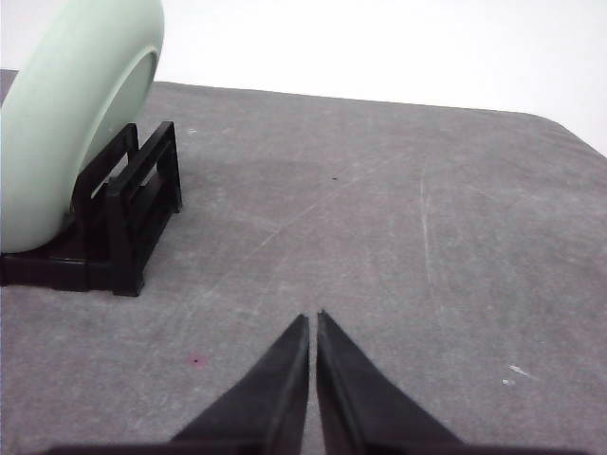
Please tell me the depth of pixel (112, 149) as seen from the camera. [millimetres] Close to 292 mm.
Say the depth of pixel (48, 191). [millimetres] I'd estimate 223 mm.
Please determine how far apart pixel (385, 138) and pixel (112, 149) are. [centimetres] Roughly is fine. It comes to 37 cm.
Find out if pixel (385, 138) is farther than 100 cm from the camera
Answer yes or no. No.
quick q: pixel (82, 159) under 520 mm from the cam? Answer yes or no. Yes.
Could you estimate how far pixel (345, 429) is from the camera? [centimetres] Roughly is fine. I'd estimate 7 cm.
